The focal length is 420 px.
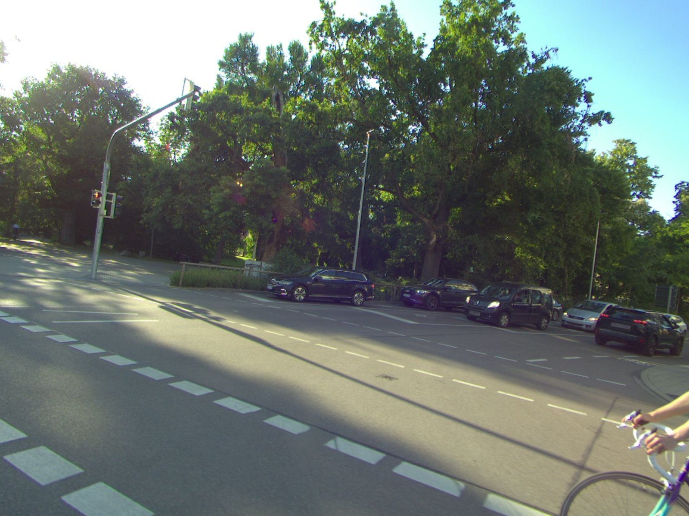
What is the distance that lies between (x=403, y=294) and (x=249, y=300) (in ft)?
28.1

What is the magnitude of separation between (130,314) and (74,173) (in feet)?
152

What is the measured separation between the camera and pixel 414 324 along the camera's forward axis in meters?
14.1

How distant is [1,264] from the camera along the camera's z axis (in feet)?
56.4

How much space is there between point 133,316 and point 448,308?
15.8 metres

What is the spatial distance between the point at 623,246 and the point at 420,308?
3279 cm

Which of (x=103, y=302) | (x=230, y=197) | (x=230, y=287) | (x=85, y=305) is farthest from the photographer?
(x=230, y=197)

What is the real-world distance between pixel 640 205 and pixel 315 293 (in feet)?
179

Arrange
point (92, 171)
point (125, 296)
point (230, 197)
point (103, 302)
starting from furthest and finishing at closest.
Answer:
point (92, 171)
point (230, 197)
point (125, 296)
point (103, 302)

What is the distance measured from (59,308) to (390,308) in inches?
521

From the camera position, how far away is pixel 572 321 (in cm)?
2105

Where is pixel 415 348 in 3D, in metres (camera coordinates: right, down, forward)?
(1.57, 1.95, 9.43)

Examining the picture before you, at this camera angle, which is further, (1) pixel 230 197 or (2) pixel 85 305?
(1) pixel 230 197

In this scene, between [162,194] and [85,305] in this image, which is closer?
[85,305]

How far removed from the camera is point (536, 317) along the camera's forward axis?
1776 cm

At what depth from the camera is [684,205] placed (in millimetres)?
60169

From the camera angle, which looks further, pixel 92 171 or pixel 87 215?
pixel 87 215

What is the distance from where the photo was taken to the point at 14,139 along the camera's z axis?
133 ft

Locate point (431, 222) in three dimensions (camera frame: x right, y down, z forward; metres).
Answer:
(5.34, -2.08, 26.28)

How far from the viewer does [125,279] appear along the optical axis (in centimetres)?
1721

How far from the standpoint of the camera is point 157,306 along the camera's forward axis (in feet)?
34.1

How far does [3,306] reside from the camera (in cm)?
787

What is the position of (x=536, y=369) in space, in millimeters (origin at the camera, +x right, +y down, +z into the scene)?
(4143, 2312, 9129)
